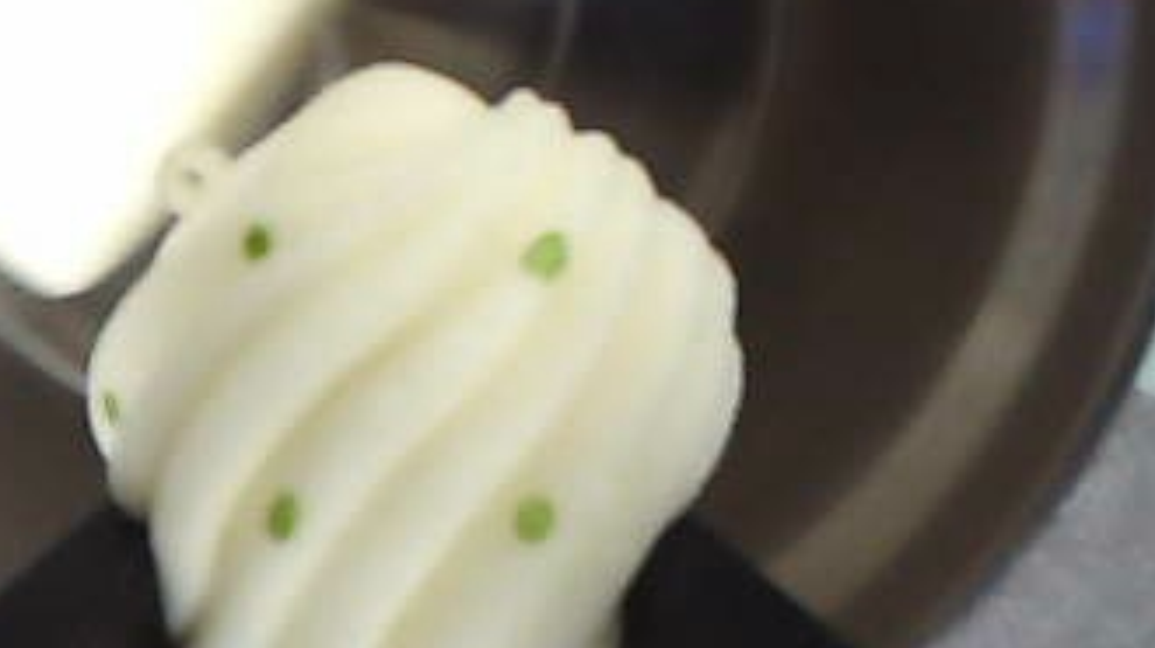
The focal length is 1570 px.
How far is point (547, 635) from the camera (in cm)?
9.9
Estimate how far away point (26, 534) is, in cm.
15.3
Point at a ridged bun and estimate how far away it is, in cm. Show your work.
Location: (425, 460)
Opposite edges: (99, 342), (643, 555)
Span in pixels = √((643 − 99)² + (555 − 342)²) = 584 px
True span ≈ 4.0 cm
Distance from the camera = focal length × true span / span in pixels = 1570 × 4.0 / 584 = 10.8 cm
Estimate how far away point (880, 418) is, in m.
0.142
